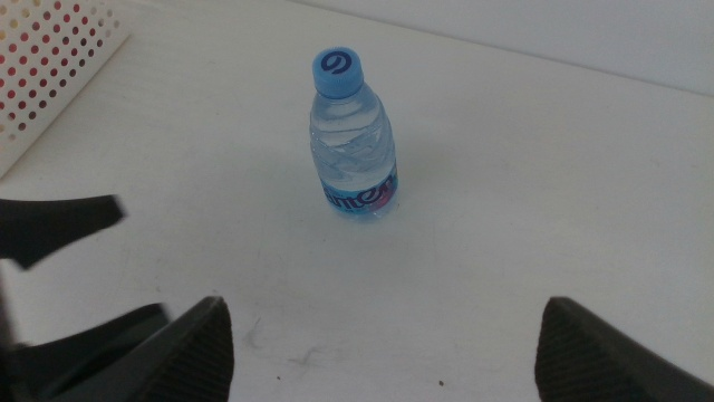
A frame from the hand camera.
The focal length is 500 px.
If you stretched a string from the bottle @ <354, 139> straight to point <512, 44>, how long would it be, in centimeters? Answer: 27.3 centimeters
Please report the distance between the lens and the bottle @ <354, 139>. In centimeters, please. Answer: 35.1 centimeters
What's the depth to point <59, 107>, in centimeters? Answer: 53.4 centimeters
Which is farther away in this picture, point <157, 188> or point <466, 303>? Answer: Point <157, 188>
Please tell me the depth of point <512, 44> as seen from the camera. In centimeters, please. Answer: 52.9 centimeters
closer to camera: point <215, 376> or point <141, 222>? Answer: Point <215, 376>
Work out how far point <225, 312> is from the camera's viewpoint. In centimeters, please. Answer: 11.6 centimeters
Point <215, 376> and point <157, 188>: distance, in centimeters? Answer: 40.4 centimeters
